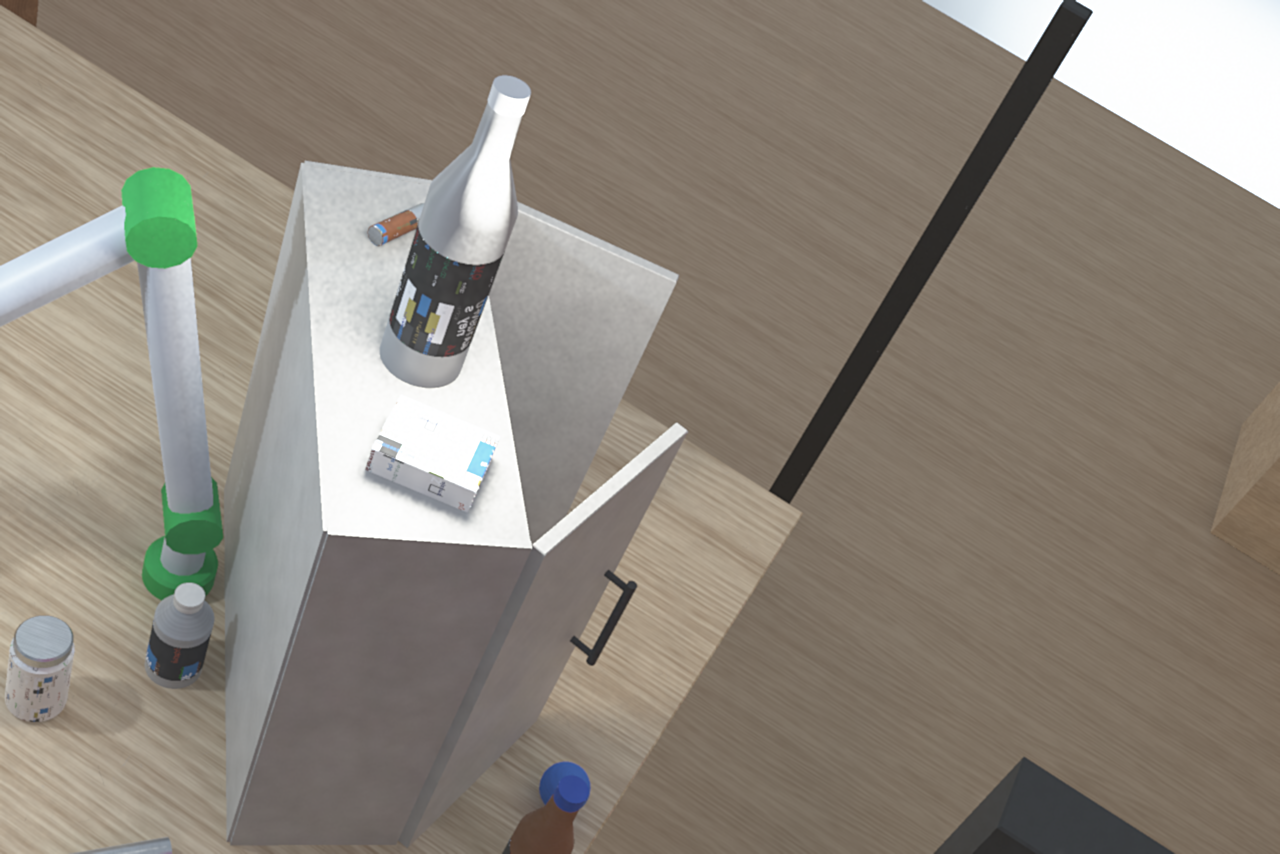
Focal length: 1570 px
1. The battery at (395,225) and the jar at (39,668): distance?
~0.6 meters
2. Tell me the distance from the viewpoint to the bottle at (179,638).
It's roughly 1.6 meters from the lens.
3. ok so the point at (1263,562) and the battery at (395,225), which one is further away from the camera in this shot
The point at (1263,562) is the more distant one.
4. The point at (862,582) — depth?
3.5 meters from the camera.
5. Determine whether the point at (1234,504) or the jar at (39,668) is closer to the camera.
The nearer one is the jar at (39,668).
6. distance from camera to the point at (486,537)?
About 1.3 meters from the camera.
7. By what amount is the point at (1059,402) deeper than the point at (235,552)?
The point at (1059,402) sits 2.5 meters further back.
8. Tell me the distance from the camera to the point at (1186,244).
Looks like 5.0 meters.
